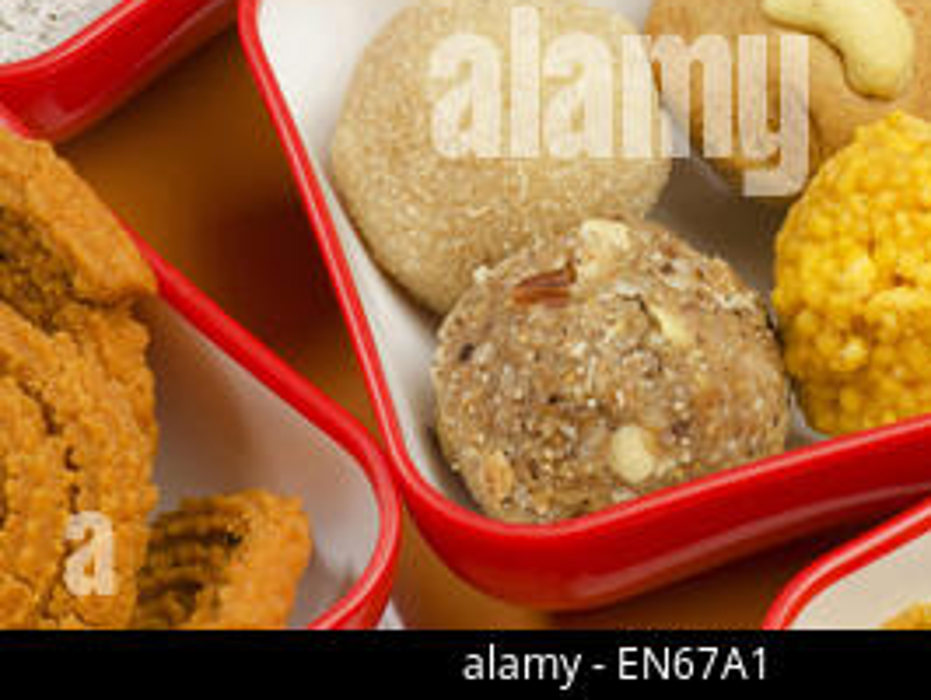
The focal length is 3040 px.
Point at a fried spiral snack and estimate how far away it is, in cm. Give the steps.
Pixel: (225, 565)
Endpoints: (138, 607), (306, 526)
Span in the image = sqrt((306 - 138)^2 + (607 - 526)^2) = 187 px
Physical span ≈ 2.3 cm
Distance from the camera = focal length * physical span / span in the image = 3040 * 2.3 / 187 = 37.4 cm
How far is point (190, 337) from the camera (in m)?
0.402
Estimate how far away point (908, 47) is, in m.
0.427
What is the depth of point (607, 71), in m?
0.425
